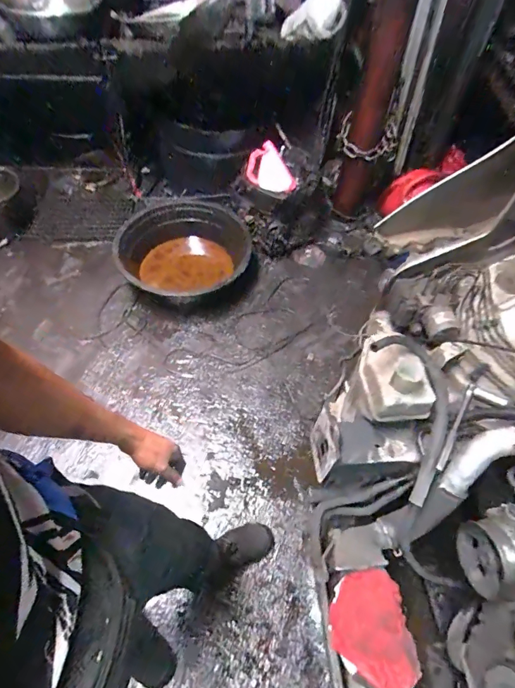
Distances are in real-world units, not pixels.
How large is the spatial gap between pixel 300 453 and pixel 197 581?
1.708 ft

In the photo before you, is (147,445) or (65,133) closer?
(147,445)

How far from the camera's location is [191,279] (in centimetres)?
186.5

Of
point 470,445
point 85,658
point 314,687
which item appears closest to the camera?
point 85,658

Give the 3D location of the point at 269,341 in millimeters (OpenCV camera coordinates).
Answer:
(52, -9, 1721)

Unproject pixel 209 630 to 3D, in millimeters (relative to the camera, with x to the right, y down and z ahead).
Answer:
(-140, 840, 1190)

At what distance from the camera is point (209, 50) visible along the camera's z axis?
145.6cm

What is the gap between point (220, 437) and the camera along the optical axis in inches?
58.12

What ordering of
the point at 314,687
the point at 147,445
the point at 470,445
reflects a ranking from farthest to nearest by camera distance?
1. the point at 314,687
2. the point at 470,445
3. the point at 147,445

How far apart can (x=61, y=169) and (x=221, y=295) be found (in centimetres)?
98.5

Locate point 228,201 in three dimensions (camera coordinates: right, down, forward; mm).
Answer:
(-137, -663, 1881)

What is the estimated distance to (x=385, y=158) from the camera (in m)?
1.518

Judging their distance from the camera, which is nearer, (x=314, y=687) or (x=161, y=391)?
(x=314, y=687)

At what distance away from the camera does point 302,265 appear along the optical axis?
189.4cm

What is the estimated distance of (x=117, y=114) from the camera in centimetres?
173.3

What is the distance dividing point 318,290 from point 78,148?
4.248 feet

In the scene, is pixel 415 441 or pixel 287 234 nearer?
pixel 415 441

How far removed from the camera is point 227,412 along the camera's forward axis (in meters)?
1.524

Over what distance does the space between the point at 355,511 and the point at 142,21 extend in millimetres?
1781

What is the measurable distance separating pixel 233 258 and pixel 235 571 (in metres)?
1.298

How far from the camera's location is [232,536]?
1.309 meters

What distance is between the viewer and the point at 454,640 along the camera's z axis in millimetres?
847

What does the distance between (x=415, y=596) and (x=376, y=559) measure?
42.6 cm
